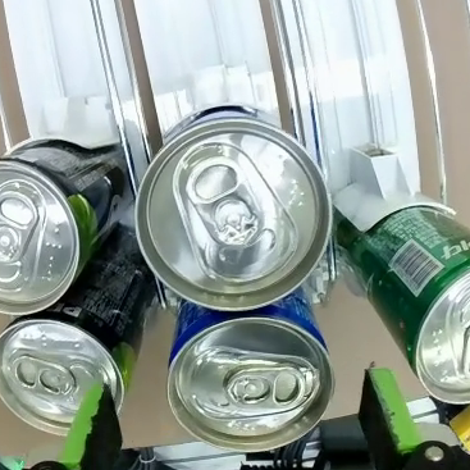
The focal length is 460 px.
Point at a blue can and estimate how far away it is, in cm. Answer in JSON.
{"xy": [250, 384], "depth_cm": 13.6}
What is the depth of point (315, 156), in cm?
24.3
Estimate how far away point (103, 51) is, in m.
0.228
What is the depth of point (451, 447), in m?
0.099
